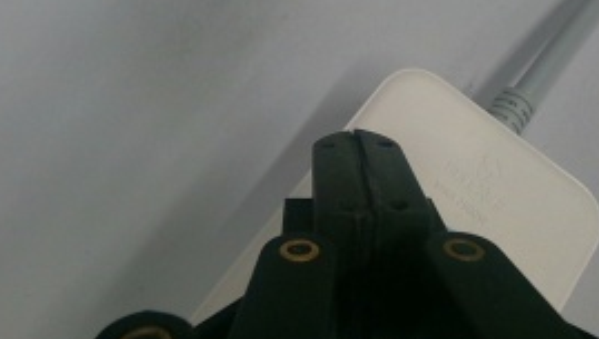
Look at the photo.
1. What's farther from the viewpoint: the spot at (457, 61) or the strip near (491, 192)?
The spot at (457, 61).
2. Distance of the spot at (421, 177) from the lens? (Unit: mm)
125 mm.
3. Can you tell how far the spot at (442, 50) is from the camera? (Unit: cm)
16.7 cm.
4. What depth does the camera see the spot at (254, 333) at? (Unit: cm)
5.7 cm.
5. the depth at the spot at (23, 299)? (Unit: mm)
140 mm.
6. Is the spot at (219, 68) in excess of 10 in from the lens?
No.
